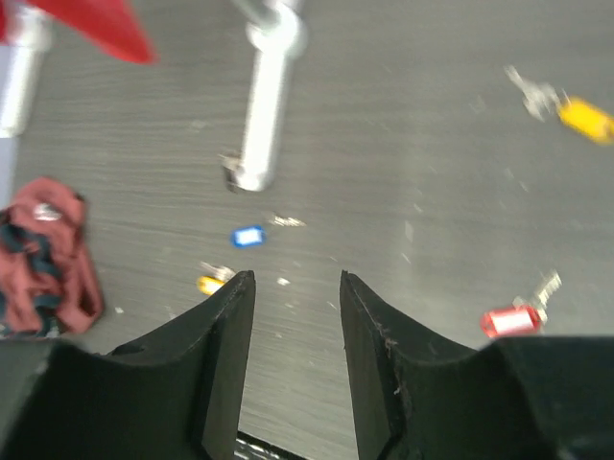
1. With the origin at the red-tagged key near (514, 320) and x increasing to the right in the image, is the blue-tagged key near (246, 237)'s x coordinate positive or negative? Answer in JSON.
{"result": "negative"}
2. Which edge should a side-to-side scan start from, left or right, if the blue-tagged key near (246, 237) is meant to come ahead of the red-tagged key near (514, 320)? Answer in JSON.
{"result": "left"}
